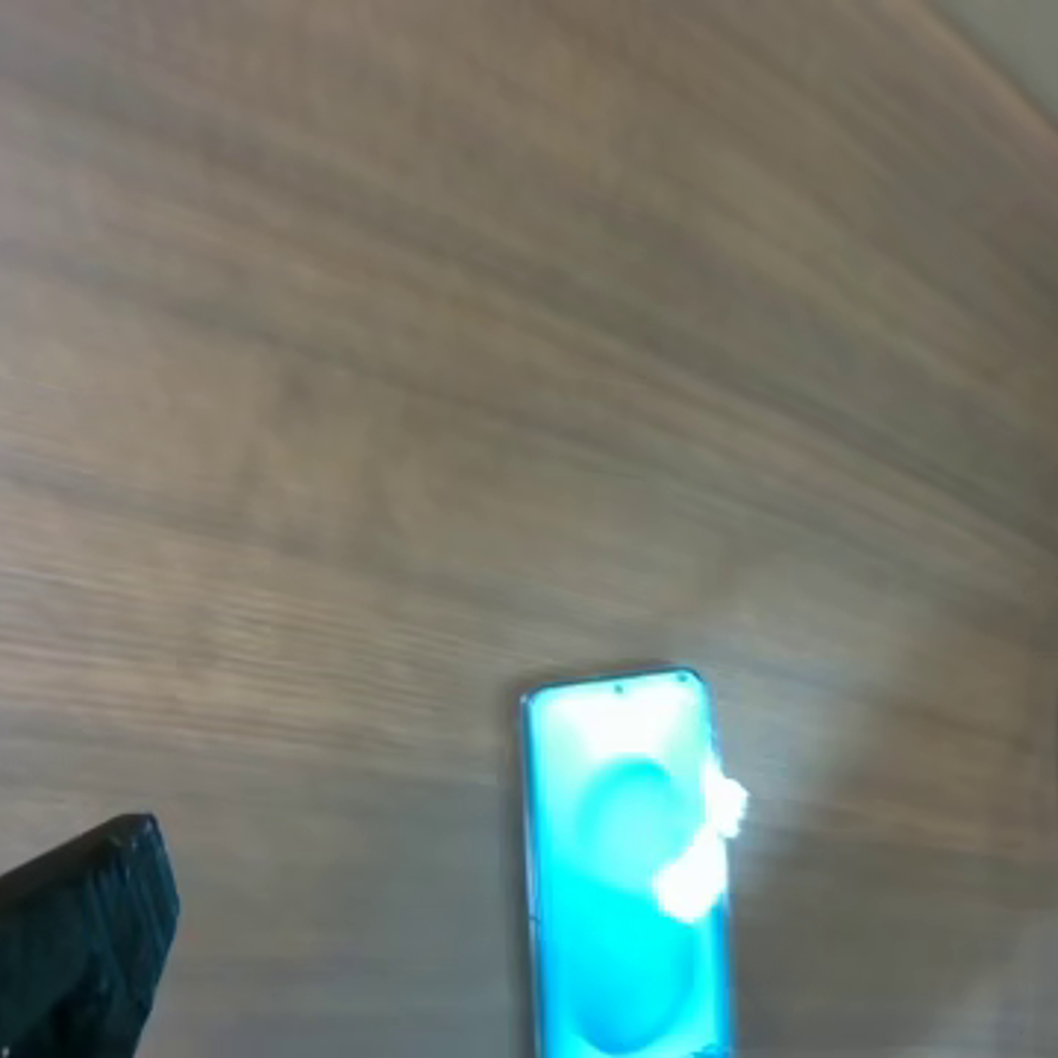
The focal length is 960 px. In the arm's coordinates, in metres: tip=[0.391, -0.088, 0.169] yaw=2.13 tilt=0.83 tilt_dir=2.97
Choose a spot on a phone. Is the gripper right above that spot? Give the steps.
Phone: pixel (630, 794)
Where the gripper would land: (220, 732)
Gap right in the picture ≈ 0.123 m
Gap up in the picture ≈ -0.024 m
Picture right, in the arm's axes = (cos(yaw), sin(yaw)) = (cos(2.13), sin(2.13)) = (-0.531, 0.848)
Picture up, in the arm's axes = (-sin(yaw), cos(yaw)) = (-0.848, -0.531)
Move = gap right * picture right + gap up * picture up = 0.123 * (-0.531, 0.848) + (-0.024) * (-0.848, -0.531) = (-0.045, 0.117) m
New position = tip + move = (0.391, -0.088) + (-0.045, 0.117) = (0.346, 0.029) m
Distance to move = sqrt((-0.045)^2 + 0.117^2) = 0.125 m
Lined up (within 0.02 m)? 0.125 >= 0.02, so no
